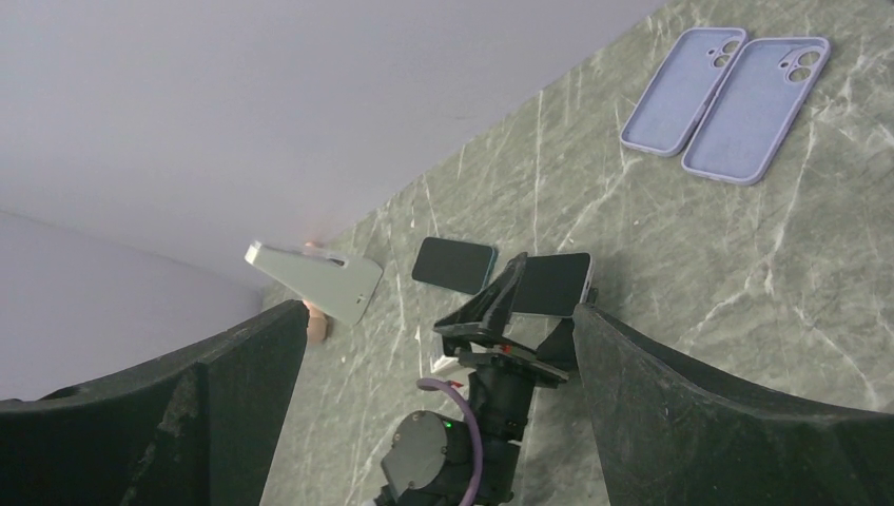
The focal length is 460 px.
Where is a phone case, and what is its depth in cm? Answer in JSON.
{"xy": [771, 78], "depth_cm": 44.2}
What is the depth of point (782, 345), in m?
0.364
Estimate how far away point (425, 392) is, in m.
0.609
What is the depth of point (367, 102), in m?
0.665
